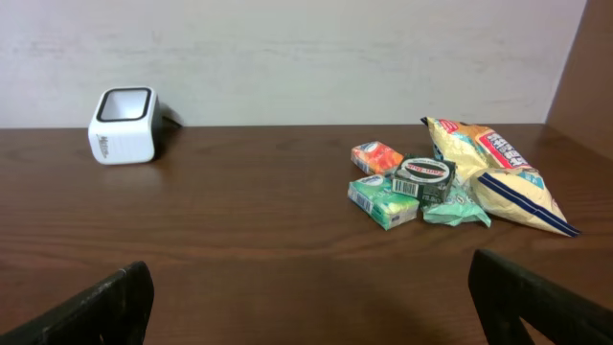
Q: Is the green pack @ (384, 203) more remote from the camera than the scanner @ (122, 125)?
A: no
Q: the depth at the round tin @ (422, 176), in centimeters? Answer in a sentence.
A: From the viewpoint of this photo, the round tin @ (422, 176) is 36.6cm away.
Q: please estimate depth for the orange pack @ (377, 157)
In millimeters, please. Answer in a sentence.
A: Relative to the camera, the orange pack @ (377, 157) sits at a depth of 453mm.
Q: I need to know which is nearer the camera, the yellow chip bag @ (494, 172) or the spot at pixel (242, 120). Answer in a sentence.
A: From the camera's viewpoint, the closer of the yellow chip bag @ (494, 172) and the spot at pixel (242, 120) is the yellow chip bag @ (494, 172).
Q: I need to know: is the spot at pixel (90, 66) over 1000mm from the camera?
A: no
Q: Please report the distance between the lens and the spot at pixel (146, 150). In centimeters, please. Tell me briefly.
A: The depth of the spot at pixel (146, 150) is 45.2cm.
